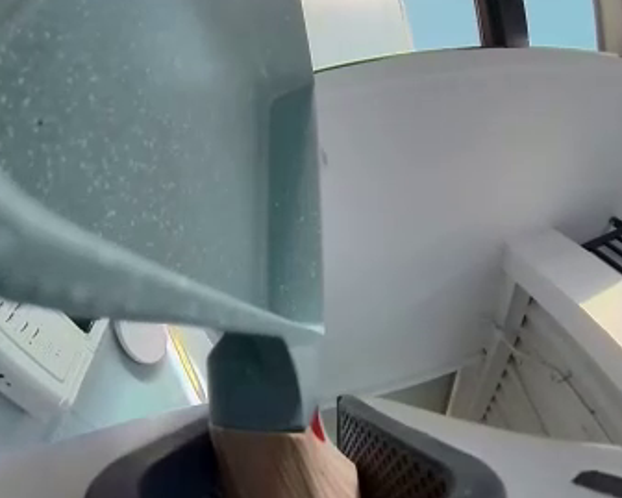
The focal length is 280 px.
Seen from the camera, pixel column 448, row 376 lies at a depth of 2.6 metres.
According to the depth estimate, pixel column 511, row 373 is 2.0 metres from the camera.
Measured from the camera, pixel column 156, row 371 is 0.5 metres away.
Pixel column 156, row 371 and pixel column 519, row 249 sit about 1.9 metres from each other.
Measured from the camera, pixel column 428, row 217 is 1.4 metres away.
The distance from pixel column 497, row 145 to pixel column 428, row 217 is 0.5 metres.
